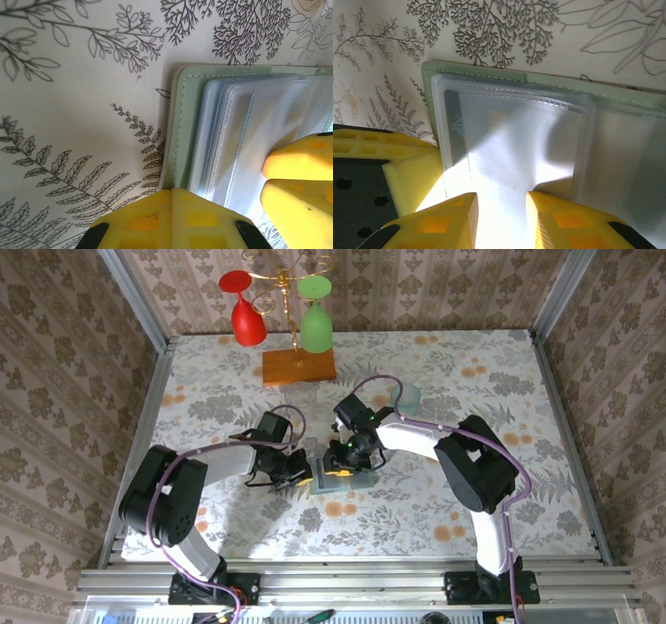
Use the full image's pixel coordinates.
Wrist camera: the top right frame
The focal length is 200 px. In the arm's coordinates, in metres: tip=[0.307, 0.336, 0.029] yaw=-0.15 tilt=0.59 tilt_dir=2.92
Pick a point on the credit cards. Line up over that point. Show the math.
Credit cards: pixel (454, 130)
Where the gripper would land: (514, 189)
Error right in the image ≈ -0.036 m
Error up in the image ≈ 0.025 m
Image right, in the arm's axes = (cos(yaw), sin(yaw)) = (cos(-0.15), sin(-0.15)) = (0.989, -0.149)
Image up, in the arm's axes = (-sin(yaw), cos(yaw)) = (0.149, 0.989)
Move = error right × image right + error up × image up = -0.036 × (0.989, -0.149) + 0.025 × (0.149, 0.989) = (-0.032, 0.030) m
New position = tip + move = (0.307, 0.336) + (-0.032, 0.030) = (0.275, 0.366) m
Length of the move = √((-0.032)² + 0.030²) = 0.044 m
Already lined up (within 0.02 m)? 0.044 ≥ 0.02, so no
